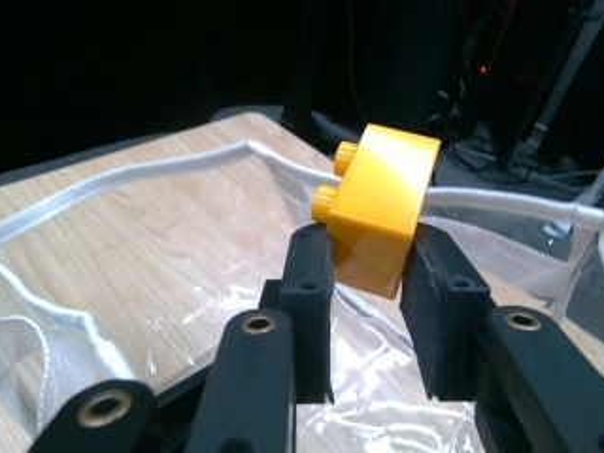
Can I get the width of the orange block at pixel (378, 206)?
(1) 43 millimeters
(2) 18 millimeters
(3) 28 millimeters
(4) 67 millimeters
(3)
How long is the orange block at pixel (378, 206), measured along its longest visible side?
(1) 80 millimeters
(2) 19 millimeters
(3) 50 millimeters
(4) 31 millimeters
(3)
